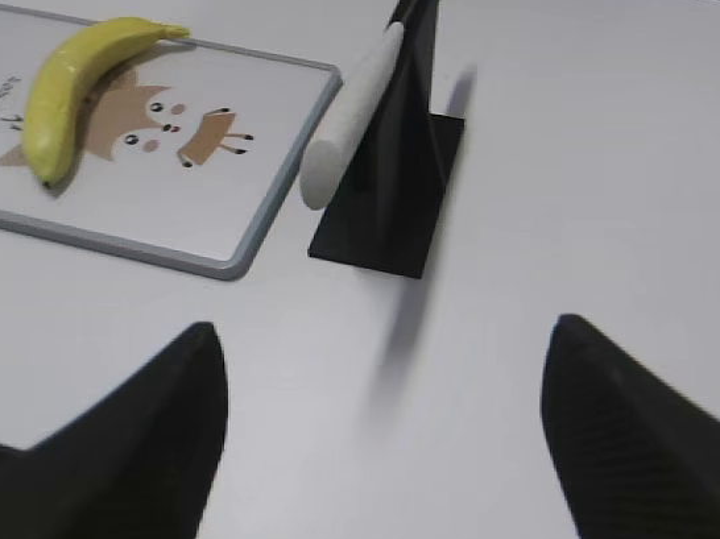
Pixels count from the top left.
if the hand moves 40 cm straight ahead, does it still fall short of the black stand at (x=380, y=219) -> no
